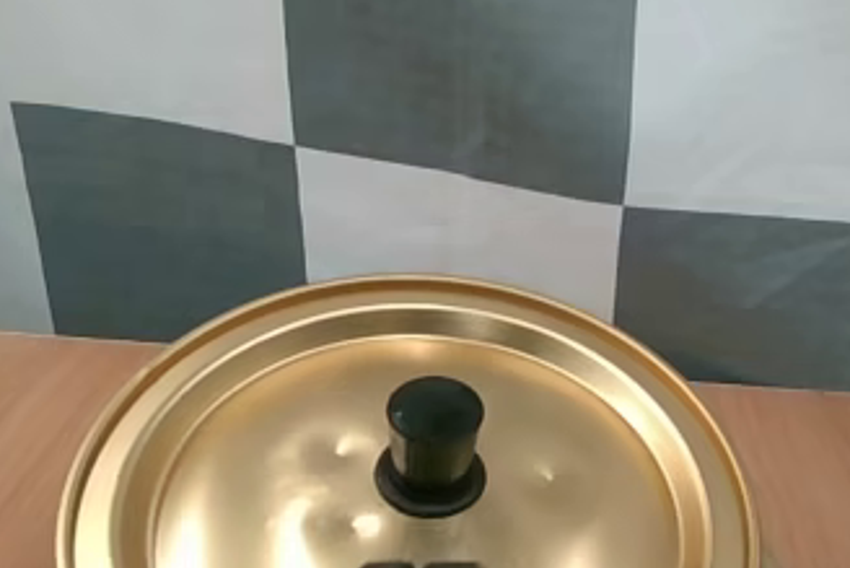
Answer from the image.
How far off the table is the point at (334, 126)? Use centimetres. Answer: About 9.5 cm.
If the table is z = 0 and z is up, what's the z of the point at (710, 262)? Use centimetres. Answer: About 5.3 cm.
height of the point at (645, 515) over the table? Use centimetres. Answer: About 7.0 cm.
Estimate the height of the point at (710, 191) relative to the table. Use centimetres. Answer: About 8.4 cm.
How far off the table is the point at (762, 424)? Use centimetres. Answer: About 0.0 cm.
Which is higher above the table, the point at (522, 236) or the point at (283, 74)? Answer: The point at (283, 74).
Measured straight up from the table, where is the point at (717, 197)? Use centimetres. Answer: About 8.1 cm.
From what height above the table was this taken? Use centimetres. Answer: About 23.3 cm.
